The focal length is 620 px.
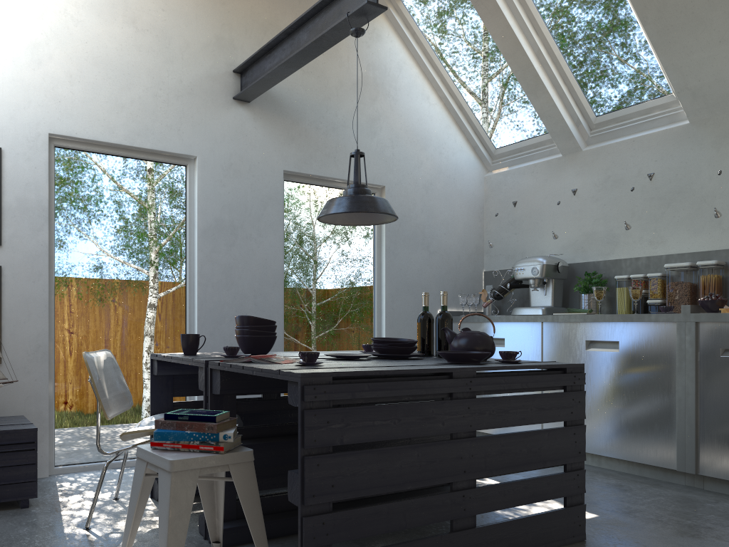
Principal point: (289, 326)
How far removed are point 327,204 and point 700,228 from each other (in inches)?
107

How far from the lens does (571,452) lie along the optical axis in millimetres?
2748

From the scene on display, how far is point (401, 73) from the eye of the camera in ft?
17.3

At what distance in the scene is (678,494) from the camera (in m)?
3.60

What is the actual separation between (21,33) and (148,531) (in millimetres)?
3012

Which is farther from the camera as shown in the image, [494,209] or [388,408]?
[494,209]

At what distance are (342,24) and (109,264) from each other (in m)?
2.07

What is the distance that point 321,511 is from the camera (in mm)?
2094

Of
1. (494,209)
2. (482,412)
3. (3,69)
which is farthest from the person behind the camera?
(494,209)

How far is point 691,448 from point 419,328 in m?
1.86

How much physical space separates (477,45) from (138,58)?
106 inches

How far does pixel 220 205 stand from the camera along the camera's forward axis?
4432 mm

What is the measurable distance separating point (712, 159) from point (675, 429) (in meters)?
1.81

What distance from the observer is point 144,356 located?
4247mm

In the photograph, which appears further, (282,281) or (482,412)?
(282,281)

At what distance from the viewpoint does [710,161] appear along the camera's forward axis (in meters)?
4.12

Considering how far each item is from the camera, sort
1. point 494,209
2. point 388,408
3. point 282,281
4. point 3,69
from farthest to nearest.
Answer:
point 494,209 → point 282,281 → point 3,69 → point 388,408

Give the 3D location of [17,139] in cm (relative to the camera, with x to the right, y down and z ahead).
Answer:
(-162, -113, 376)

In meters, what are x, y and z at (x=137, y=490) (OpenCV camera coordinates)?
(-0.55, 0.60, 2.27)

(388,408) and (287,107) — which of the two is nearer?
(388,408)

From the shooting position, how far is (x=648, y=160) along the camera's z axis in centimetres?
447

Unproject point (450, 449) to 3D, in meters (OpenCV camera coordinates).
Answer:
(0.62, 0.47, 2.38)

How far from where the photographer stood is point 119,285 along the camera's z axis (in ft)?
13.7
